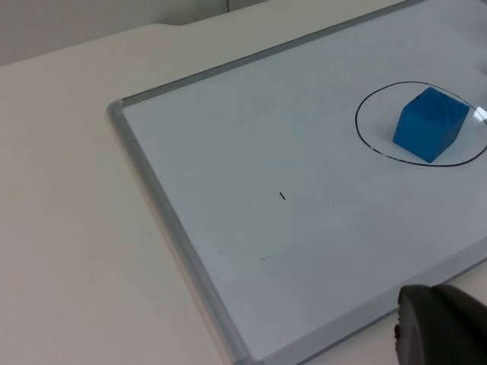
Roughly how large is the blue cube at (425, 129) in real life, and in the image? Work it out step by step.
Real size ≈ 6.8 cm
Edges: (414, 153), (444, 94)
Size in pixels = √((444 - 414)² + (153 - 94)²) = 66 px
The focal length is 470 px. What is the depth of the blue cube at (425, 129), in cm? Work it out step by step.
Distance = focal length · real size / size in pixels = 470 · 6.8 / 66 = 48.4 cm
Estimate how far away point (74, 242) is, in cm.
46.4
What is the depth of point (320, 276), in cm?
42.6
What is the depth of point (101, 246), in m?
0.458
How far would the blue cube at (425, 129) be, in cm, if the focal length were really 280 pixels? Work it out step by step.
Distance = focal length · real size / size in pixels = 280 · 6.8 / 66 = 28.8 cm
